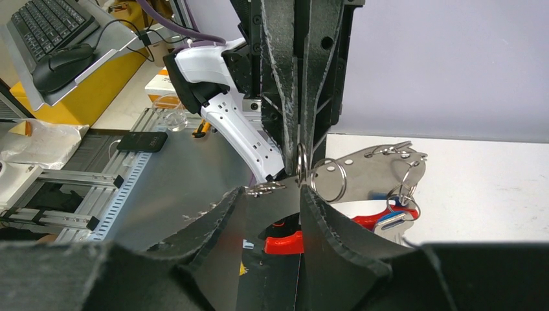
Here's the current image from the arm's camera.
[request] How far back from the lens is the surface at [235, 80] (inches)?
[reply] 13.4 in
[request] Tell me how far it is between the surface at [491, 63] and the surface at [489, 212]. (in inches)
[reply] 12.9 in
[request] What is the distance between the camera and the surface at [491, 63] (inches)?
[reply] 24.4 in
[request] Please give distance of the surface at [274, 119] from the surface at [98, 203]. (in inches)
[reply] 27.7 in
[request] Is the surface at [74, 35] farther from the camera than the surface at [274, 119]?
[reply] yes
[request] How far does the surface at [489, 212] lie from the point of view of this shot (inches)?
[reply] 23.3 in
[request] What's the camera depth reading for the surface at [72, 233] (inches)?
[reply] 26.5 in
